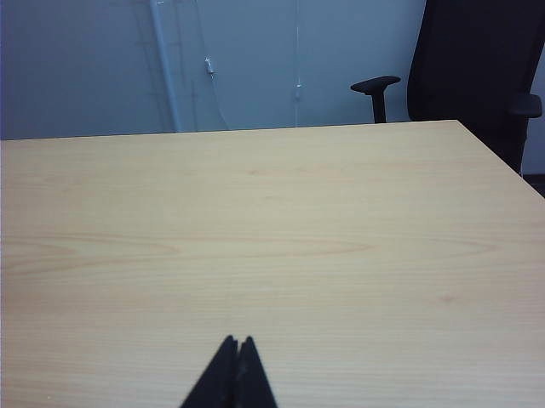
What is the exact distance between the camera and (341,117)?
197.2 centimetres

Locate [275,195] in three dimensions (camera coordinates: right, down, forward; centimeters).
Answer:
(-0.2, -1.0, 49.4)

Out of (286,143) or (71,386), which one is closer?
(71,386)

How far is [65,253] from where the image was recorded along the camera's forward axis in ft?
1.352

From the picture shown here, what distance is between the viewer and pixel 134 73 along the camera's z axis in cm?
194.5

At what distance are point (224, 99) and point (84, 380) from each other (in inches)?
71.91

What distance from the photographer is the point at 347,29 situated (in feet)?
5.865

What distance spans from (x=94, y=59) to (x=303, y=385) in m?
2.076

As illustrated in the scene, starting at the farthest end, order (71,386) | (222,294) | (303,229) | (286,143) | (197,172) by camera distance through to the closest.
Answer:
1. (286,143)
2. (197,172)
3. (303,229)
4. (222,294)
5. (71,386)

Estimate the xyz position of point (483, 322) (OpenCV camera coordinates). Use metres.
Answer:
(0.155, 0.090, 0.293)

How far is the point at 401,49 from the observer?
1.814m

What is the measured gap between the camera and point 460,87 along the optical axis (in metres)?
1.568

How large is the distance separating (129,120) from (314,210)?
1863 millimetres

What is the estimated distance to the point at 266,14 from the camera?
1.782 metres

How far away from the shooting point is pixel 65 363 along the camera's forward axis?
28.7 centimetres

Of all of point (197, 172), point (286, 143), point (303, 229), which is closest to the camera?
point (303, 229)

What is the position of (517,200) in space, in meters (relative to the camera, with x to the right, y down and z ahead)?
(0.273, -0.003, 0.443)

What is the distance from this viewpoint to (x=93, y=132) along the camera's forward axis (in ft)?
6.907

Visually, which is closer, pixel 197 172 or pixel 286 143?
pixel 197 172

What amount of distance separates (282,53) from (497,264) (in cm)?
169.9

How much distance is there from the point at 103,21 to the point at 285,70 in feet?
2.916

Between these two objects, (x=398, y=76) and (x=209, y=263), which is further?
(x=398, y=76)

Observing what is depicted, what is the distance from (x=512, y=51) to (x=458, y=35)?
222 mm
